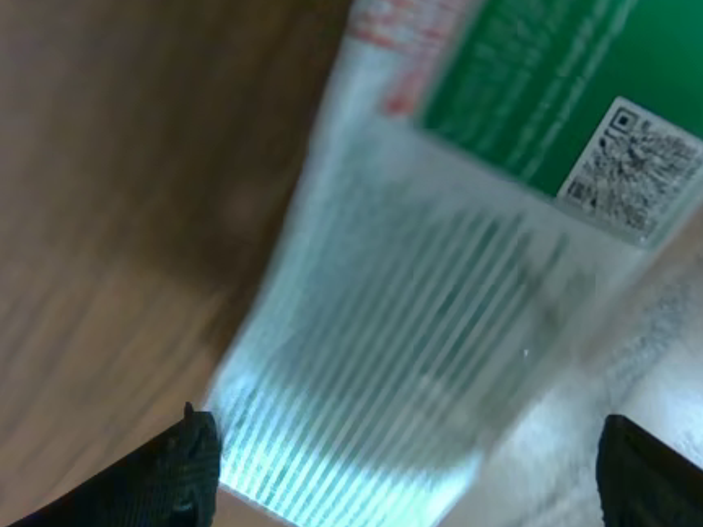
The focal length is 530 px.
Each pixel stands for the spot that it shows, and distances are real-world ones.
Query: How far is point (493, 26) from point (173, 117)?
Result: approx. 0.066 m
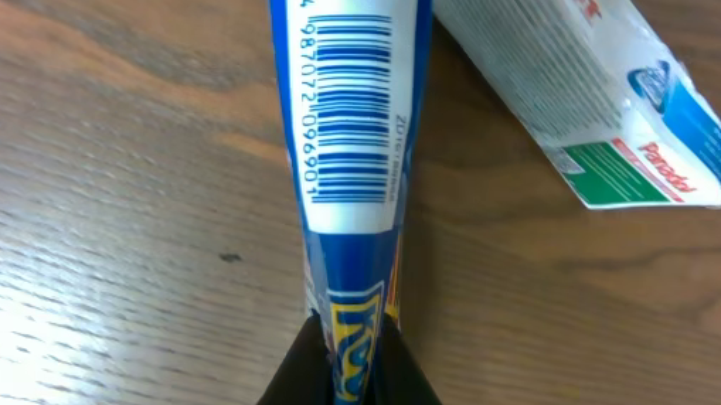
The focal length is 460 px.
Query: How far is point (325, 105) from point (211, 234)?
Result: approx. 0.107 m
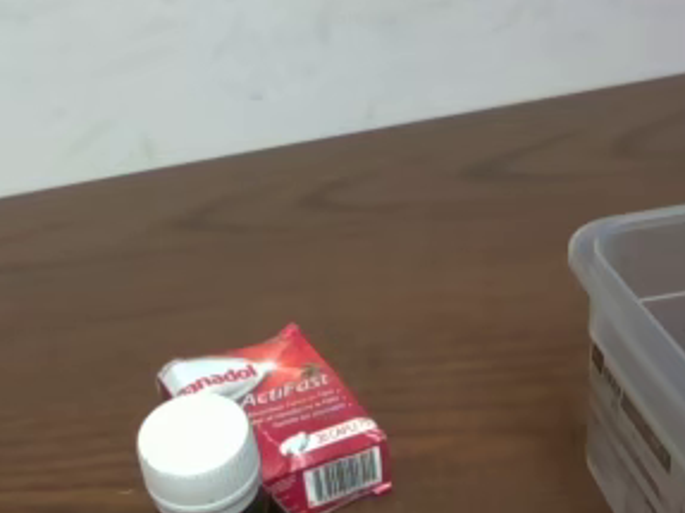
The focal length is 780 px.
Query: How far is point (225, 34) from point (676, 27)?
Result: approx. 0.325 m
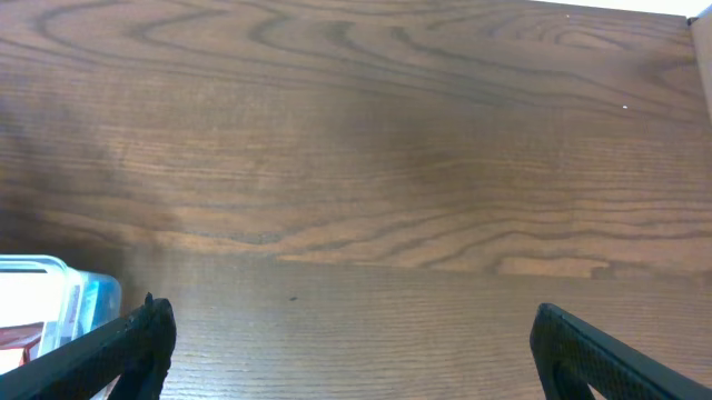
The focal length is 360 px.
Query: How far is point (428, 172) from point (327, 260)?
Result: approx. 0.143 m
